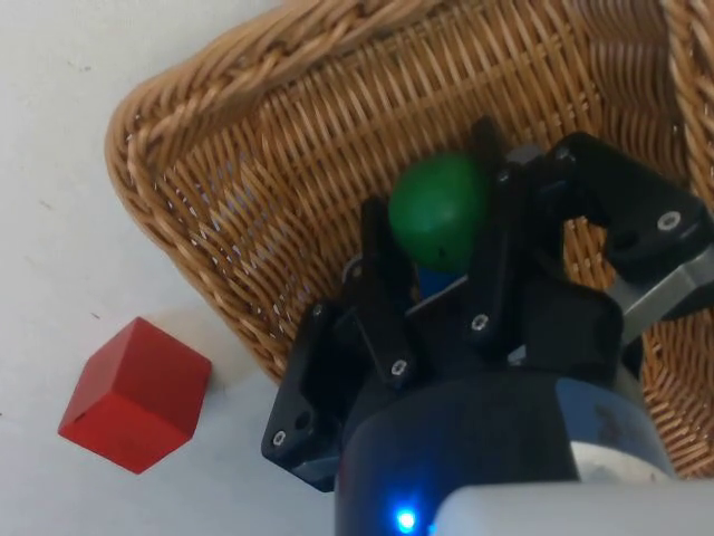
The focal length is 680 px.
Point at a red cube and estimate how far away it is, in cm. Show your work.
Position in the image: (132, 412)
Edges: (108, 459), (171, 336)
Span in the image = sqrt((171 - 108)^2 + (459 - 336)^2) = 138 px
Real span: about 6.9 cm
Distance from the camera = focal length * real span / span in the image = 680 * 6.9 / 138 = 34.0 cm
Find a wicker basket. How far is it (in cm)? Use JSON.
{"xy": [247, 155], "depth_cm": 26.9}
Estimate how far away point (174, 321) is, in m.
0.355
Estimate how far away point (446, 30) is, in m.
0.237
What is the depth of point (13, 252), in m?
0.327
